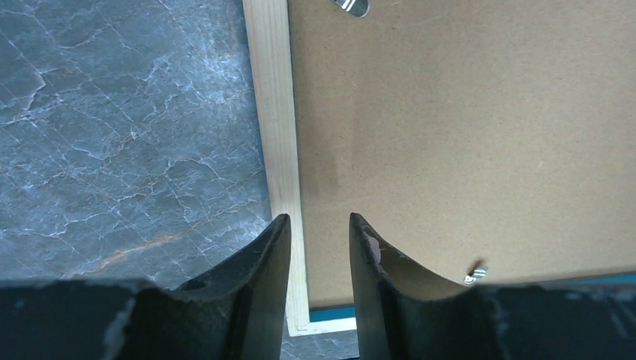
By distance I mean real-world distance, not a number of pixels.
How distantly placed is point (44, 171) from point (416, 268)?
173 mm

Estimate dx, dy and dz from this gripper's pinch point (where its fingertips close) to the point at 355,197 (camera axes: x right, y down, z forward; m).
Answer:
(0.019, -0.010, 0.026)

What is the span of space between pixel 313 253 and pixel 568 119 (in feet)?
0.51

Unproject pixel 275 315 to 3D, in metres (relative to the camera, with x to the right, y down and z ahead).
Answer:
(-0.015, 0.042, 0.101)

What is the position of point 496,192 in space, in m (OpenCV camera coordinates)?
(0.097, 0.006, 0.182)

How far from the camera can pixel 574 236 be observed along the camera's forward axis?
0.703 ft

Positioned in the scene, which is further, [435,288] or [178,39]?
[178,39]

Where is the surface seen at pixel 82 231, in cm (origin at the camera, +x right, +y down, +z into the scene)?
(-13.1, 2.7, 17.5)

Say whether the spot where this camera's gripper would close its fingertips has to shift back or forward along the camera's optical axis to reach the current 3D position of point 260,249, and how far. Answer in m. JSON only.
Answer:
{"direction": "back", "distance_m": 0.050}

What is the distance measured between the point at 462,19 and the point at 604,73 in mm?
85

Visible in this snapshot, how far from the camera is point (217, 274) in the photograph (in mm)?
80

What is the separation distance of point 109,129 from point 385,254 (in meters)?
0.13

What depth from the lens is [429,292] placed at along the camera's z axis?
0.212ft

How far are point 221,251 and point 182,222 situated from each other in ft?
0.10

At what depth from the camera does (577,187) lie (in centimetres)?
19.2

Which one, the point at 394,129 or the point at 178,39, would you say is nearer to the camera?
the point at 178,39

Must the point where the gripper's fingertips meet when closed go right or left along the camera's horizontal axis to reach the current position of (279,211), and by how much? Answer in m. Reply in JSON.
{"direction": "left", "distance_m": 0.021}

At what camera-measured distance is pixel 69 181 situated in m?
0.16

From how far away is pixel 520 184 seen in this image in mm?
181

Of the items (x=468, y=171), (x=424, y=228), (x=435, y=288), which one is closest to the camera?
(x=435, y=288)

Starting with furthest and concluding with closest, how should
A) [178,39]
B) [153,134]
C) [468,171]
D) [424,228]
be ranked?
[424,228], [468,171], [153,134], [178,39]

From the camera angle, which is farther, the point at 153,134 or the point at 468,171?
the point at 468,171

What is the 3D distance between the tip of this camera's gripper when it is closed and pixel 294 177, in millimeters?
26

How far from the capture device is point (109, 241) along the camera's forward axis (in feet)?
0.59

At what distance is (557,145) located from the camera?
17.5 centimetres

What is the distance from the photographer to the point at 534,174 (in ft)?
0.60

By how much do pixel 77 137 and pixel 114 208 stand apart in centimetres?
4.1
